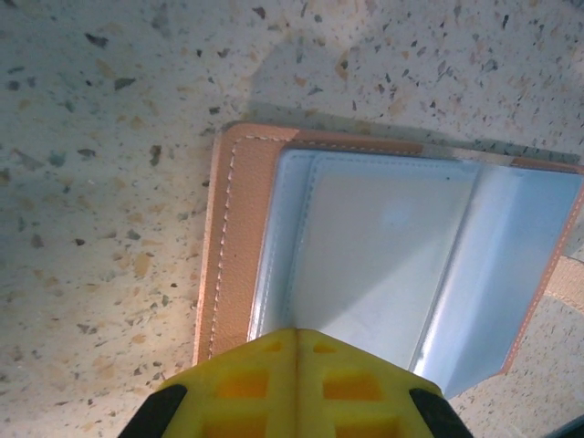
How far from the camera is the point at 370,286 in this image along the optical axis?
0.100 metres

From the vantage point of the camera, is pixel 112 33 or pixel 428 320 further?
pixel 428 320

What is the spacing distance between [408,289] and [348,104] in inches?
2.28

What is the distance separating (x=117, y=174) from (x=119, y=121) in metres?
0.010

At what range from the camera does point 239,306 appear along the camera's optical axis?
88 millimetres

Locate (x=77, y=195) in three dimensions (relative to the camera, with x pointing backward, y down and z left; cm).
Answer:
(-6.8, -0.4, 4.1)

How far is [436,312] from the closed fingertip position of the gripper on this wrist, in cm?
5.5

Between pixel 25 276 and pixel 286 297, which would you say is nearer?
pixel 25 276

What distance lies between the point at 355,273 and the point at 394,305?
0.022 m

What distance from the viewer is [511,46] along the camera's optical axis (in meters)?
0.107

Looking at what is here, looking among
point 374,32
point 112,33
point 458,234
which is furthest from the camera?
point 458,234

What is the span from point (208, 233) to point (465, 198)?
0.075 metres

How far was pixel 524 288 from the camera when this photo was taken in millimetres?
145

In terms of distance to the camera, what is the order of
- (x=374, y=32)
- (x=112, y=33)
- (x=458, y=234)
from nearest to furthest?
(x=112, y=33)
(x=374, y=32)
(x=458, y=234)

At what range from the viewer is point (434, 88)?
0.099 metres

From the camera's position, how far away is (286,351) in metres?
0.077

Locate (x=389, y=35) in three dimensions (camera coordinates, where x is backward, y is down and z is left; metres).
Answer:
(-0.086, -0.045, -0.024)

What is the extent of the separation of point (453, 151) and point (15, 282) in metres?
0.118

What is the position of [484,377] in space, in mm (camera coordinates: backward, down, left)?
(-158, 71, -87)

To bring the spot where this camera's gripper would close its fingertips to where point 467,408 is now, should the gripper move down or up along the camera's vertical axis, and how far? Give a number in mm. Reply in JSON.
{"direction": "down", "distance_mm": 67}

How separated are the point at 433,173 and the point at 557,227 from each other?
0.084 metres

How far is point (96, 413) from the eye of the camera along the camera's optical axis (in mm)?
87

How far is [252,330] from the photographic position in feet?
0.296

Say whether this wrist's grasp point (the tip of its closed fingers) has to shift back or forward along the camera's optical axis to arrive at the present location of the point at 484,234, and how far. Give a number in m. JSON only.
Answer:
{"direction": "forward", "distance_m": 0.021}

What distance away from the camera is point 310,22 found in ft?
0.251

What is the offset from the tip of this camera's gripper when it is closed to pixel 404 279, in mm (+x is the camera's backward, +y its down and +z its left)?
(-13, -16, -32)

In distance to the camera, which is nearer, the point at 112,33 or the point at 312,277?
the point at 112,33
